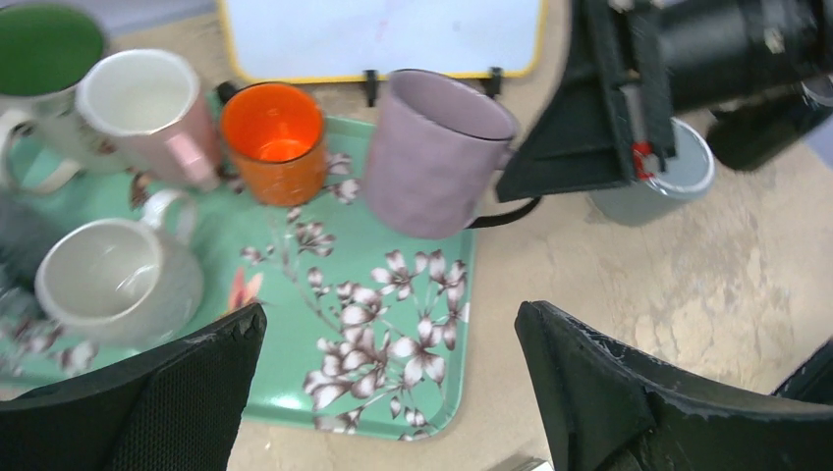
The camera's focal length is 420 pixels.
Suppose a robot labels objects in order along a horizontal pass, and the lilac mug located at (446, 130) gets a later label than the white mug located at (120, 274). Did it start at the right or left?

Left

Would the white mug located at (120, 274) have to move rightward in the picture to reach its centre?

Yes

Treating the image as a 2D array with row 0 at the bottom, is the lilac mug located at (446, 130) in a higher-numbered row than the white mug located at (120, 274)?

Yes

